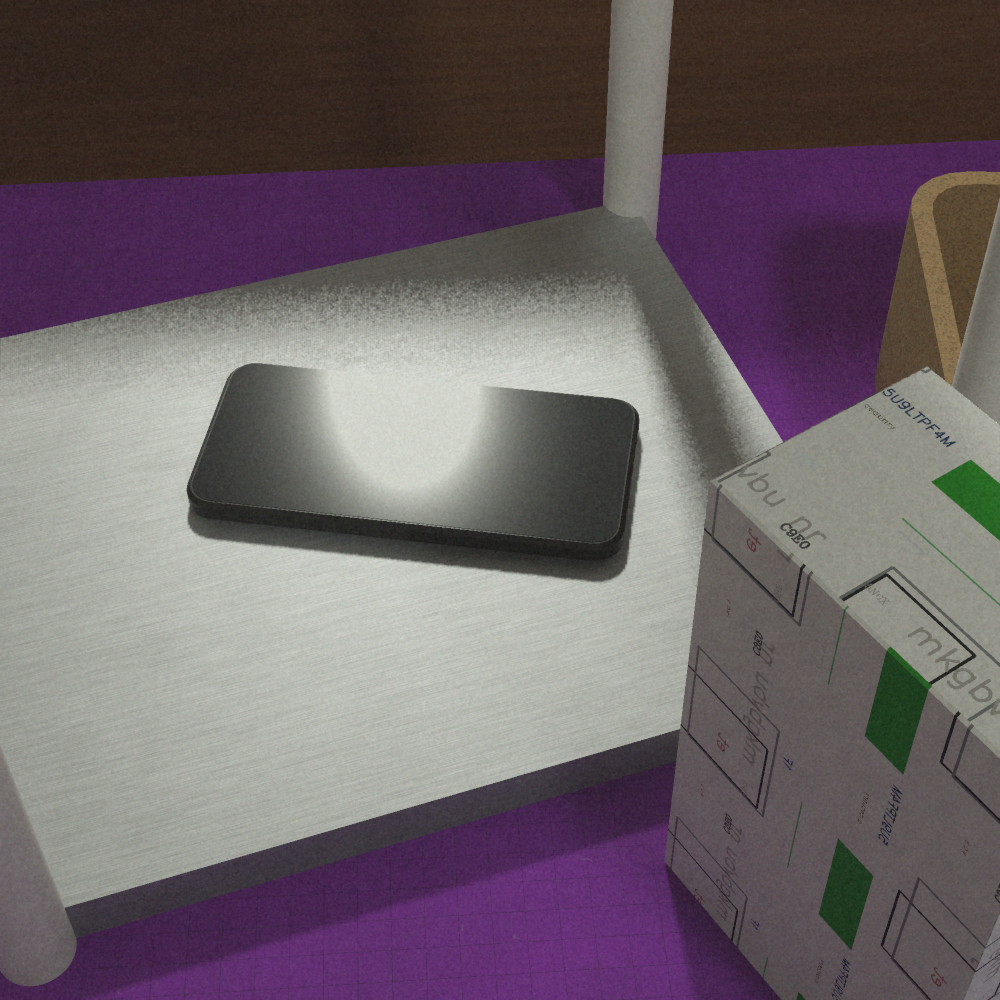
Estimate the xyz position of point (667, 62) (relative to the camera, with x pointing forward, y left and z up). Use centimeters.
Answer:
(61.0, -6.0, 15.6)

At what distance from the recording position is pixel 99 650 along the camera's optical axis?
515 millimetres

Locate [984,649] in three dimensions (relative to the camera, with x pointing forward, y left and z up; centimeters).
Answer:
(33.5, -9.5, -2.9)

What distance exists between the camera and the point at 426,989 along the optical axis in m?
0.458

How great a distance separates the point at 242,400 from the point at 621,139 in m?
0.173

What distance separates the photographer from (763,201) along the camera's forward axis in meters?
0.686

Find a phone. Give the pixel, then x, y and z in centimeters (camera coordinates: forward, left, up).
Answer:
(419, 461), at (55.6, 2.6, 1.2)

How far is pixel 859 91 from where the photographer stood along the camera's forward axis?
2.996 feet

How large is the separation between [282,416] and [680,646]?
0.156 meters

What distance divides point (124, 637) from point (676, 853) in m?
0.178

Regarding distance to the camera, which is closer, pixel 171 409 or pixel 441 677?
pixel 441 677

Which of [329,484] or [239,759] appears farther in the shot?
[329,484]

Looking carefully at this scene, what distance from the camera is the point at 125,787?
0.482 metres

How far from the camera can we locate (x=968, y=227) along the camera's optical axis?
1.903 feet

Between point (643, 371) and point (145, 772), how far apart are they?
0.731ft

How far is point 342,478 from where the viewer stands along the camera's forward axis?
0.551m

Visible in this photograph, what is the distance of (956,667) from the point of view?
1.089 feet

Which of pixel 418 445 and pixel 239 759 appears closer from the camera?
pixel 239 759
